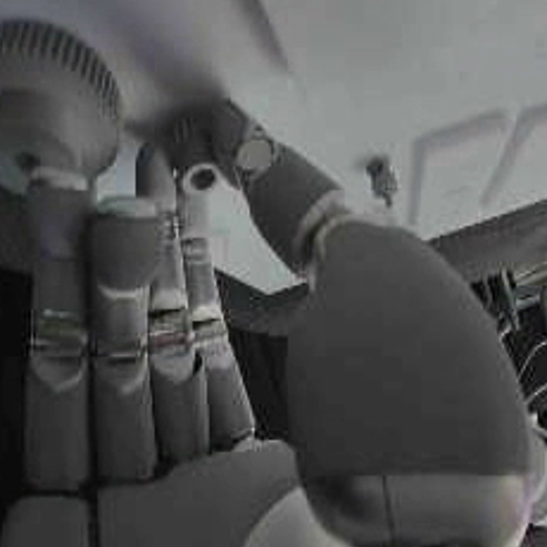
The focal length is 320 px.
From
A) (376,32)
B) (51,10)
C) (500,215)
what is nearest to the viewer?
(51,10)

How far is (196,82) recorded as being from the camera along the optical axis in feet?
0.326

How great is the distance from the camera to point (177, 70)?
9.3 centimetres

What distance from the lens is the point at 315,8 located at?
7.4cm

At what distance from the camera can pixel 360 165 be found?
0.163 m

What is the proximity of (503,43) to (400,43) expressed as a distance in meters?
0.045

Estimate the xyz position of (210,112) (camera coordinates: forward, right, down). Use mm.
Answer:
(112, -23, -48)

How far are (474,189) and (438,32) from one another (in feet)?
0.485

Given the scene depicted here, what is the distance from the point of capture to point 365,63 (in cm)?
9.6

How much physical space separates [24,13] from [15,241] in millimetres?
146

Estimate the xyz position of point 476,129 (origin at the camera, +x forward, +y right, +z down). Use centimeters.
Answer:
(13.9, 10.5, -5.8)

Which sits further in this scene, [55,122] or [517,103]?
[517,103]

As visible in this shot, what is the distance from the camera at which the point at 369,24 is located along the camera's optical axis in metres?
0.082

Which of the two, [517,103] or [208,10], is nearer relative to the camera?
[208,10]

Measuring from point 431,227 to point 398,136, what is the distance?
14.2 cm

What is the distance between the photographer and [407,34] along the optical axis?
0.086m

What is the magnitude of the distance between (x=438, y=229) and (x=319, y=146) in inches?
7.27

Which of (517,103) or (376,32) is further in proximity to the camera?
(517,103)

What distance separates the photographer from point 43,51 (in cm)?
6.3

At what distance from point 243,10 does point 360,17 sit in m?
0.034

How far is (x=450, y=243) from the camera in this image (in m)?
0.333

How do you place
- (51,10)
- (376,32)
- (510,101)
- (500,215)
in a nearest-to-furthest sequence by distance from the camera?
(51,10) → (376,32) → (510,101) → (500,215)

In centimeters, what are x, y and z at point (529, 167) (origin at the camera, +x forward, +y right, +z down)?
(18.5, 18.5, -5.9)
